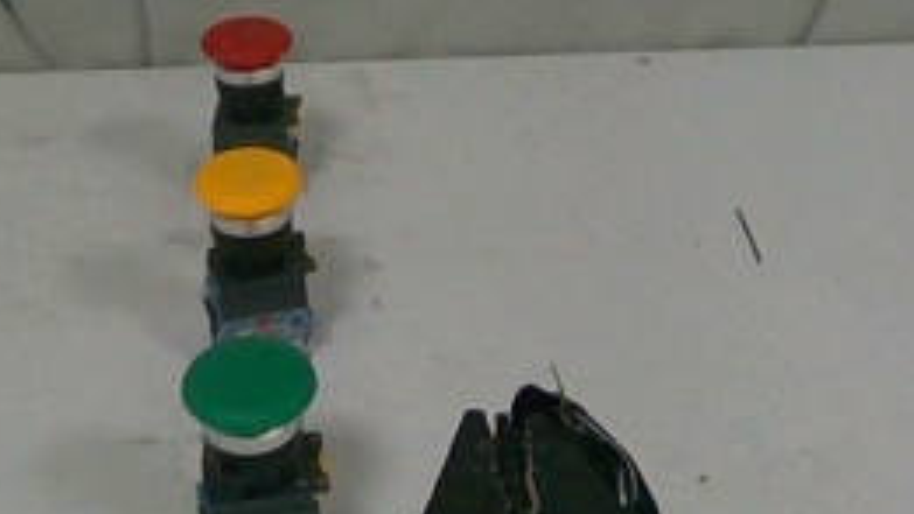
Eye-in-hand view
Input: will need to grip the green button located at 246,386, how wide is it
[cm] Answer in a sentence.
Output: The width across the green button located at 246,386 works out to 3.6 centimeters.
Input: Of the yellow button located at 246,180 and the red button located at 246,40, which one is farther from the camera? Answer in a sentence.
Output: For the red button located at 246,40 versus the yellow button located at 246,180, the deeper object is the red button.
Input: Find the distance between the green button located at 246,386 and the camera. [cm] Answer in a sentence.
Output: Along the camera's viewing axis, the green button located at 246,386 is 38.5 centimeters out.
